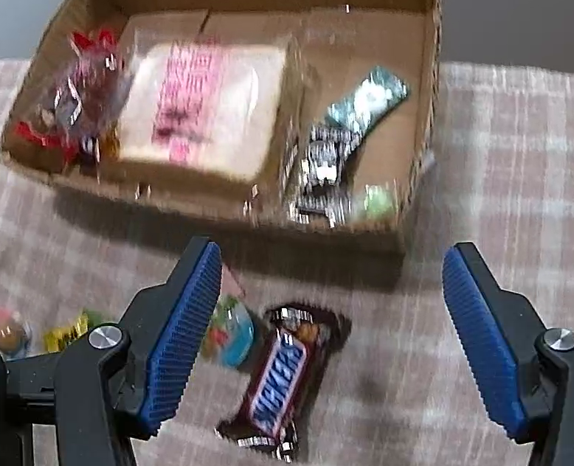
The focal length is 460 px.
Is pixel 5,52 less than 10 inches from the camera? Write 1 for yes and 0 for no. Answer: 0
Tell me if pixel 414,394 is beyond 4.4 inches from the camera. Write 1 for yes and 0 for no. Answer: 1
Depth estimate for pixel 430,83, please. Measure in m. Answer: 0.184 metres
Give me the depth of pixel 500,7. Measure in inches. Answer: 26.2 inches
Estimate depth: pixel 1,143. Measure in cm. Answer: 25.2 centimetres
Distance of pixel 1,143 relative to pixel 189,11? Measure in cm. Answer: 17.1 centimetres
